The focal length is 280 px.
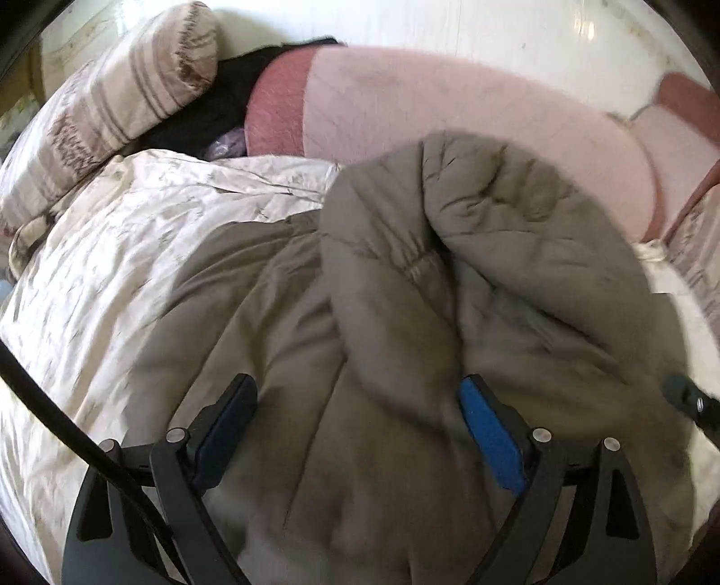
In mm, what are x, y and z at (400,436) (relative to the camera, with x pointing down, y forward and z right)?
(51, 95, 16)

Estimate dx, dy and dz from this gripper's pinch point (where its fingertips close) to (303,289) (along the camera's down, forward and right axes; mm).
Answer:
(-41, 6, -27)

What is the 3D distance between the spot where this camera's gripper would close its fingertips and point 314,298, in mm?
42

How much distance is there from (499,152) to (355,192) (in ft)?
0.36

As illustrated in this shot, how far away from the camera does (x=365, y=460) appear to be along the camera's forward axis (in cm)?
8.8

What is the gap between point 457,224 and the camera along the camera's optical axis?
0.13 meters

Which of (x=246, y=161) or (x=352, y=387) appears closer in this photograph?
(x=352, y=387)

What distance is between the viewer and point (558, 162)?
0.28 meters

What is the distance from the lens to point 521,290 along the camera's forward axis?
119mm

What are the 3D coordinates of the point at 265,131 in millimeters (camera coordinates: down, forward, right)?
(-227, 306, -124)

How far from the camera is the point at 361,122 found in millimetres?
280

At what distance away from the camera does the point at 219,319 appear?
12.6cm

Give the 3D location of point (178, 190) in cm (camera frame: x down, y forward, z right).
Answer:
(-15.1, 29.7, -24.4)

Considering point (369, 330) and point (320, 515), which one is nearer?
point (320, 515)

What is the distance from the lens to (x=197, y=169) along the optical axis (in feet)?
0.98

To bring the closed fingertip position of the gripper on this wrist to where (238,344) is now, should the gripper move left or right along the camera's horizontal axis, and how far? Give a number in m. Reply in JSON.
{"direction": "left", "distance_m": 0.055}

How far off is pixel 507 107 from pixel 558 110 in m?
0.10

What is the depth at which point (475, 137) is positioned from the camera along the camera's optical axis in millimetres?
165

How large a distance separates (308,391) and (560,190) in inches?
8.61

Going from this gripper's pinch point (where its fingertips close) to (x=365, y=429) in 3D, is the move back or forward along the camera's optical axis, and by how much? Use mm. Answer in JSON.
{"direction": "back", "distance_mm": 34}

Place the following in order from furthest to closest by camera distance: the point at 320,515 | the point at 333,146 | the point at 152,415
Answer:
the point at 333,146 → the point at 152,415 → the point at 320,515

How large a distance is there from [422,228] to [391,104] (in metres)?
0.23

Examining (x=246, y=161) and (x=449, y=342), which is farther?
(x=246, y=161)

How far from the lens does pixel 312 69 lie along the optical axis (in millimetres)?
267

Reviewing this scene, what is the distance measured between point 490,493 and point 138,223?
0.42 m

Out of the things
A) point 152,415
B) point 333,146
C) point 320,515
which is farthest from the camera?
point 333,146

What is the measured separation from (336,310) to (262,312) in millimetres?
36
